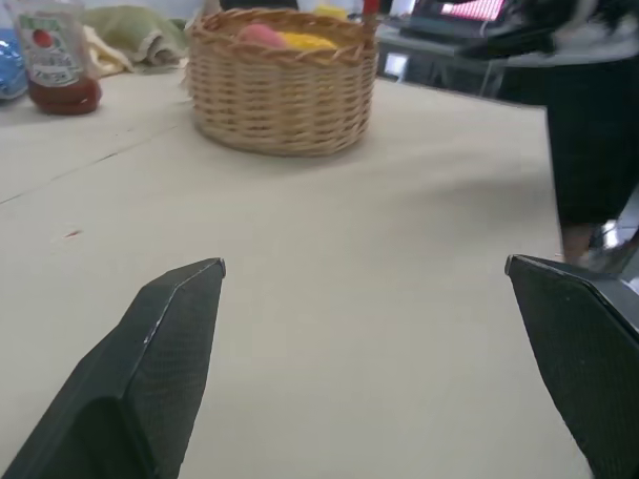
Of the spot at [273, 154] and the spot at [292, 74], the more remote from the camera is the spot at [273, 154].
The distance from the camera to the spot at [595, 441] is 7.0 centimetres.
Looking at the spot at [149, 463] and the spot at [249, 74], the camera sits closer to the spot at [149, 463].
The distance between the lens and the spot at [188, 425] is 7.6 centimetres.
